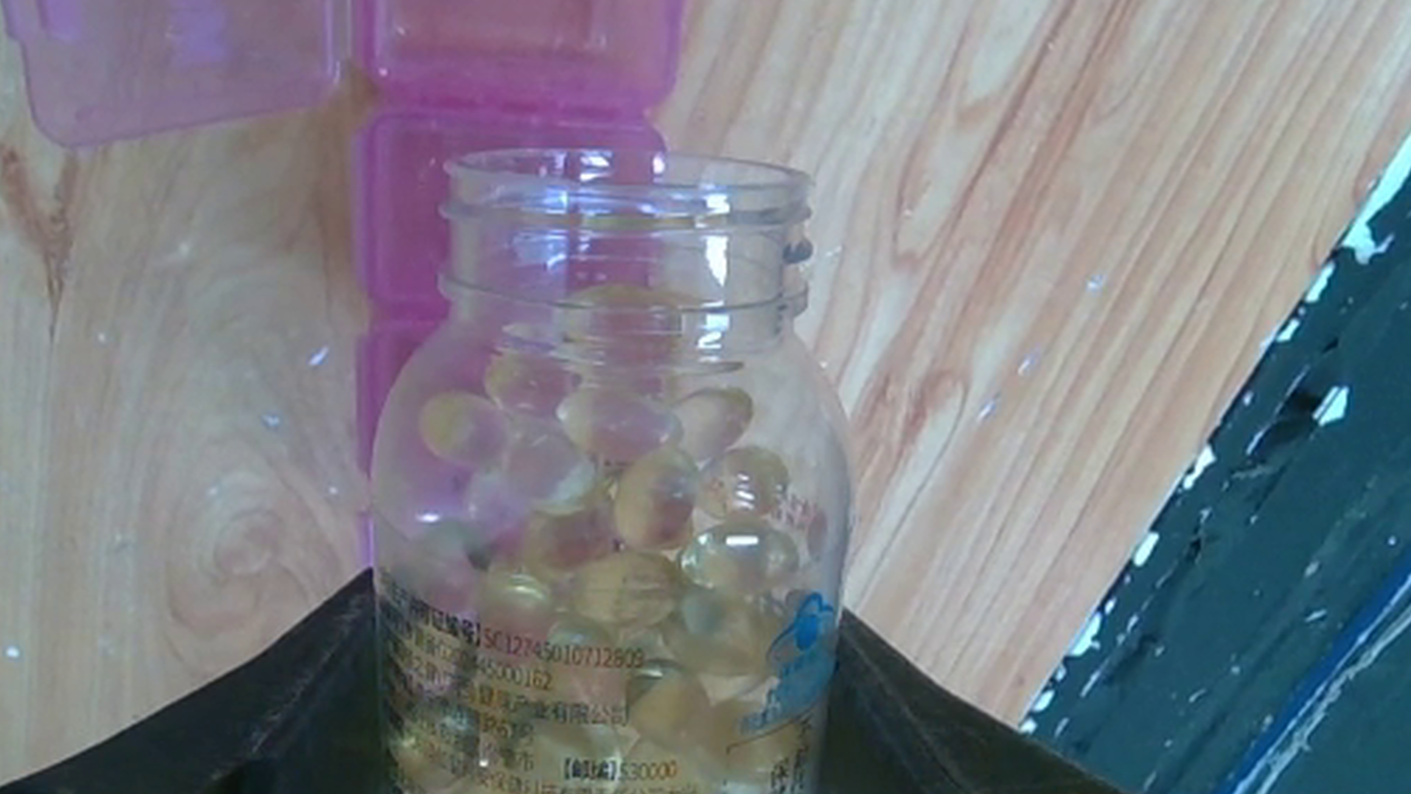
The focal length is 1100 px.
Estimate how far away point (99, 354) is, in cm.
16.8
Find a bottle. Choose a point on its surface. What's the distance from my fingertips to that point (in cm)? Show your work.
Where the fingertips would meet: pixel (603, 601), depth ≈ 14.9 cm
Bottle: pixel (612, 503), depth ≈ 10.3 cm
Forward = object depth − fingertip depth = 10.3 − 14.9 = -4.6 cm
Right of the fingertips ≈ 0.1 cm
Down from the fingertips ≈ -1.5 cm
Distance = √(forward² + right² + down²) = √((-4.6)² + 0.1² + (-1.5)²) = 4.8 cm
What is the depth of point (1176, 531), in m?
0.216
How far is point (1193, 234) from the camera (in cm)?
18.1
